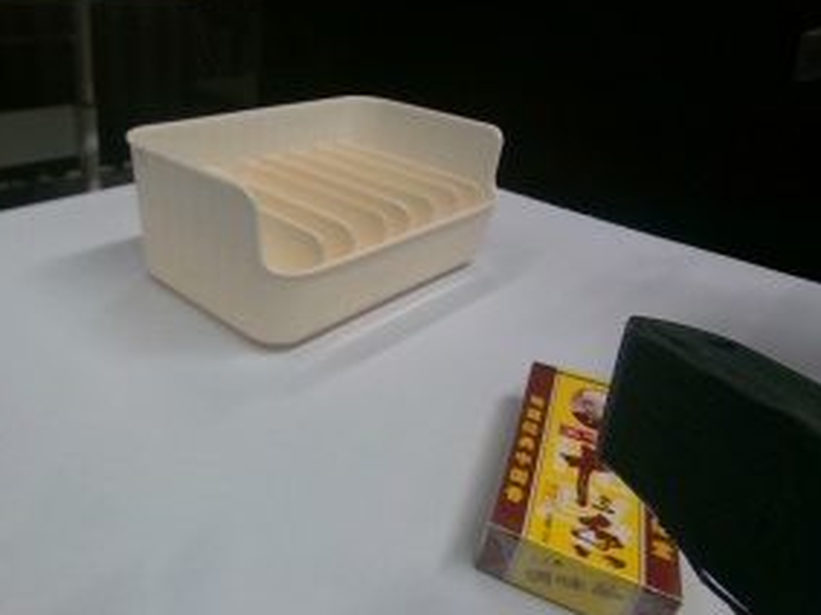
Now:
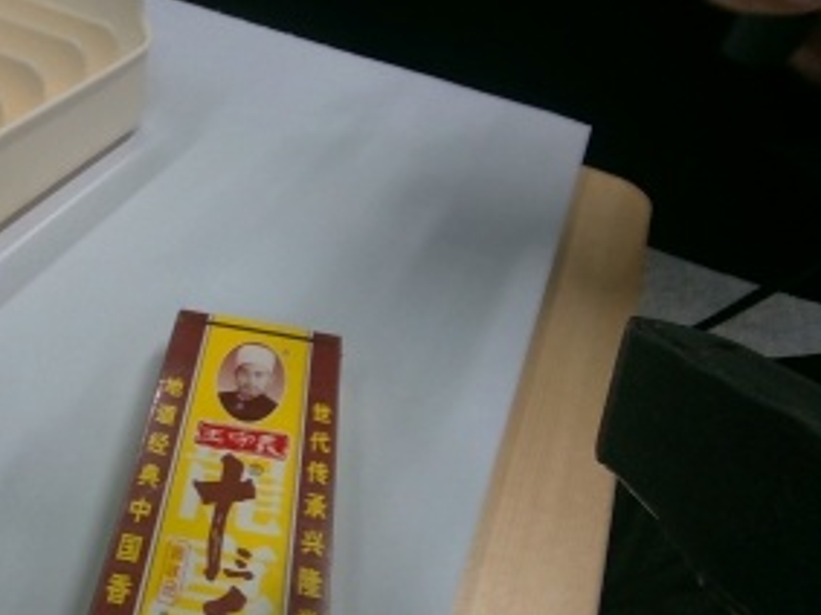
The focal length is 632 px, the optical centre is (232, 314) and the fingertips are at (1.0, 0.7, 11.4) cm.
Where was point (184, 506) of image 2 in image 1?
[555, 464]
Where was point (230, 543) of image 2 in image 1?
[594, 491]
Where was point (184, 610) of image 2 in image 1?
[564, 516]
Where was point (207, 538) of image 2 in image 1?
[576, 484]
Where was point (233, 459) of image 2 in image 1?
[589, 449]
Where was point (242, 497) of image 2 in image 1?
[599, 469]
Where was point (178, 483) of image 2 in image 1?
[549, 453]
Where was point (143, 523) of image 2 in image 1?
[527, 467]
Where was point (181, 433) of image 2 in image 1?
[546, 428]
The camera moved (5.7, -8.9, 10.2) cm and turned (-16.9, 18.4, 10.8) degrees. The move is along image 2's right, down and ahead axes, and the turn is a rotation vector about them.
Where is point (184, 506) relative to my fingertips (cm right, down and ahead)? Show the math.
Match in image 1: (555, 464)
Lens distortion: small
With the camera's turn undone = (555, 464) rotated by (16.9, -18.4, -10.8) degrees = (329, 231)
Shift in y = 231 - 506 = -275 px
Pixels from centre = 231 - 314 = -83 px
Depth = (focal length * move down - pixels from centre * move ahead) / shift = (632 * (-8.9) - (-83) * 10.2) / (-275) = (-5624.8 - (-846.6)) / (-275) = -4778.2 / (-275) = 17.4 cm
Right of the camera = (x - centre x) * depth / focal length = (184 - 232) * 17.4 / 632 = -1.3 cm
Down from the camera = (y - centre y) * depth / focal length = (506 - 314) * 17.4 / 632 = 5.3 cm
From the fingertips = (right, down, depth) - fingertips = (-1.3, 5.3, 17.4) - (1.0, 0.7, 11.4) = (-2.3, 4.6, 6.0) cm
Between the fingers? no
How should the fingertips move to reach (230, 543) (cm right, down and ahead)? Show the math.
Match in image 1: (594, 491)
Lens distortion: small
With the camera's turn undone = (594, 491) rotated by (16.9, -18.4, -10.8) degrees = (361, 248)
Shift in y = 248 - 543 = -295 px
Pixels from centre = 248 - 314 = -66 px
Depth = (focal length * move down - pixels from centre * move ahead) / shift = (632 * (-8.9) - (-66) * 10.2) / (-295) = (-5624.8 - (-673.2)) / (-295) = -4951.6 / (-295) = 16.8 cm
Right of the camera = (x - centre x) * depth / focal length = (230 - 232) * 16.8 / 632 = -0.1 cm
Down from the camera = (y - centre y) * depth / focal length = (543 - 314) * 16.8 / 632 = 6.1 cm
From the fingertips = (right, down, depth) - fingertips = (-0.1, 6.1, 16.8) - (1.0, 0.7, 11.4) = (-1.1, 5.4, 5.4) cm
Between the fingers? no
